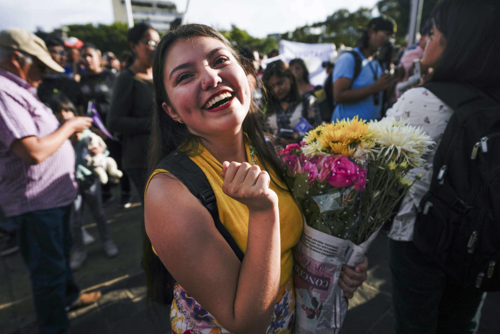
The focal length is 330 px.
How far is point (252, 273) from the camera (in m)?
0.795
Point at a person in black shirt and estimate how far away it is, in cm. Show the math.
Location: (101, 103)
Opposite edges: (89, 43), (114, 198)
Span in the image = √((114 − 89)² + (198 − 43)²) = 157 px
Physical span ≈ 133.3 cm
Depth = focal length × physical span ÷ span in the image = 330 × 133.3 ÷ 157 = 280.2 cm
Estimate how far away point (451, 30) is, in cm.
107.5
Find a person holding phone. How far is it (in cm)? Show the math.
Location: (363, 74)
Opposite edges: (349, 118), (382, 15)
Span in the image = √((382 − 349)² + (118 − 15)²) = 108 px
Physical span ≈ 65.0 cm
Depth = focal length × physical span ÷ span in the image = 330 × 65.0 ÷ 108 = 198.6 cm
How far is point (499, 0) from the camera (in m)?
1.024
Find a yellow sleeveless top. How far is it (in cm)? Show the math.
Location: (239, 210)
Opposite edges: (189, 157), (294, 245)
Span in the image = √((294 − 189)² + (245 − 157)²) = 137 px
Physical span ≈ 37.7 cm
Depth = focal length × physical span ÷ span in the image = 330 × 37.7 ÷ 137 = 90.8 cm
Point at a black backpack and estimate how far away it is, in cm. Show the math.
Location: (207, 200)
Opposite edges: (161, 302), (198, 166)
Span in the image = √((198 − 161)² + (302 − 166)²) = 141 px
Physical span ≈ 36.7 cm
Depth = focal length × physical span ÷ span in the image = 330 × 36.7 ÷ 141 = 85.9 cm
